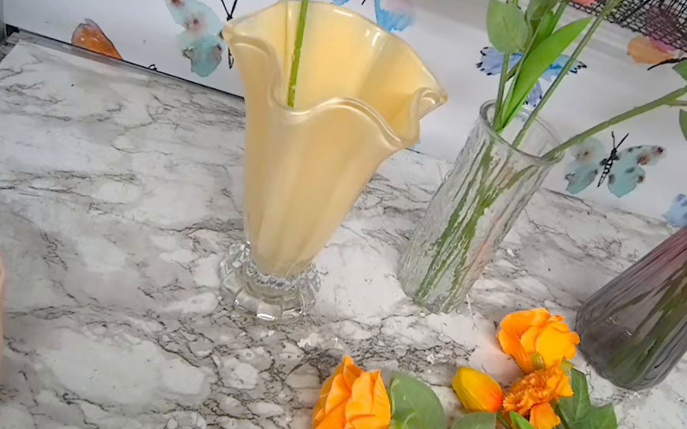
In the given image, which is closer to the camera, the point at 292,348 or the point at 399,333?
the point at 292,348

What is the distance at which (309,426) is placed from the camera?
16.35 inches

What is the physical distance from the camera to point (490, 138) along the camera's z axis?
416mm

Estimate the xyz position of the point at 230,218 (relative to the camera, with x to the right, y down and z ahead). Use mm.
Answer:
(-107, 2, 525)

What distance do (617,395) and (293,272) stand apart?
1.141 feet

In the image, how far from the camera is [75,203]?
48.2 centimetres

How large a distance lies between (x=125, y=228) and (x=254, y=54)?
234 mm

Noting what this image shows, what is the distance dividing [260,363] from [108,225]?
176mm

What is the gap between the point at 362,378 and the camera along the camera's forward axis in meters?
0.40

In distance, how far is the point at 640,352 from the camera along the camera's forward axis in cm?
49.5

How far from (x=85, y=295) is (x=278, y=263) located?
149mm

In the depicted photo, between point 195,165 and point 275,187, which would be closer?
point 275,187

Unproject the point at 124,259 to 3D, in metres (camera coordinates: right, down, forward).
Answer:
(-0.180, 0.034, 0.458)

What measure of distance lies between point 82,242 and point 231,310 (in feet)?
0.44

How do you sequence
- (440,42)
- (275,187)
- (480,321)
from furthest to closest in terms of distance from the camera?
1. (440,42)
2. (480,321)
3. (275,187)

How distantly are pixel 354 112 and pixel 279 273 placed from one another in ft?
0.58

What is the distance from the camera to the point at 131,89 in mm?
606

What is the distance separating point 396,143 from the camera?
0.31 meters

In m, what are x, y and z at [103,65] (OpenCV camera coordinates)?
(-0.270, -0.161, 0.619)

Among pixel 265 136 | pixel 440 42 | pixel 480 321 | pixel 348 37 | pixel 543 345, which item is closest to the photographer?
pixel 265 136

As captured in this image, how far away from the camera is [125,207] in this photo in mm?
495

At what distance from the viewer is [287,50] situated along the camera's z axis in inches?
14.68

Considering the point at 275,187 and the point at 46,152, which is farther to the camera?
the point at 46,152
